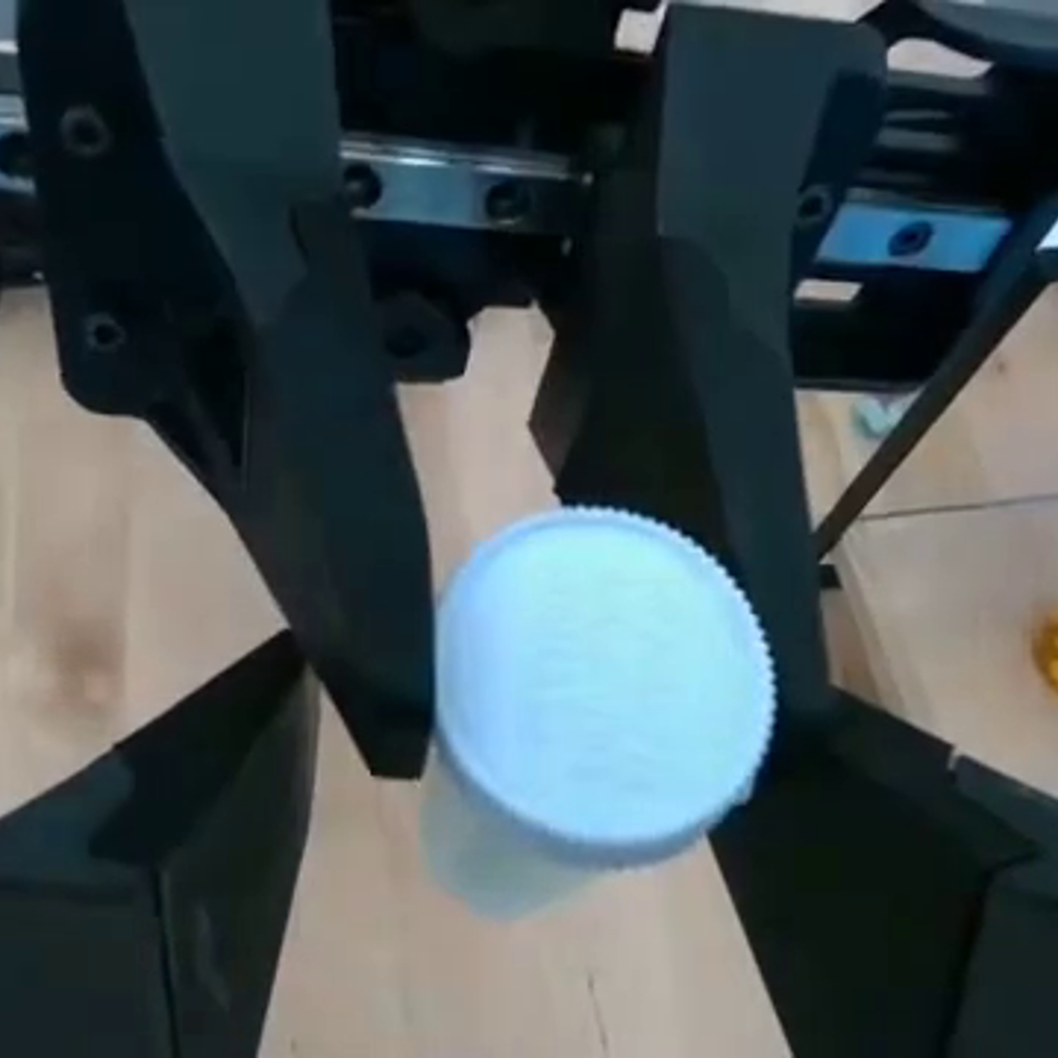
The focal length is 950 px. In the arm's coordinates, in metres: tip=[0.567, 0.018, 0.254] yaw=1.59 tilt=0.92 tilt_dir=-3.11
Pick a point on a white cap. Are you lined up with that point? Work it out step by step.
White cap: pixel (603, 656)
Spot straight below the gripper: (459, 964)
Error right in the image ≈ 0.003 m
Error up in the image ≈ -0.016 m (measured parallel to the ground, though from here the point appears above the landing spot)
Image right, in the arm's axes = (cos(yaw), sin(yaw)) = (cos(1.59), sin(1.59)) = (-0.019, 1.000)
Image up, in the arm's axes = (-sin(yaw), cos(yaw)) = (-1.000, -0.019)
Move = error right × image right + error up × image up = 0.003 × (-0.019, 1.000) + (-0.016) × (-1.000, -0.019) = (0.016, 0.003) m
New position = tip + move = (0.567, 0.018) + (0.016, 0.003) = (0.583, 0.021) m
Distance to move = √(0.016² + 0.003²) = 0.016 m
Lined up (within 0.02 m)? 0.016 < 0.02, so yes
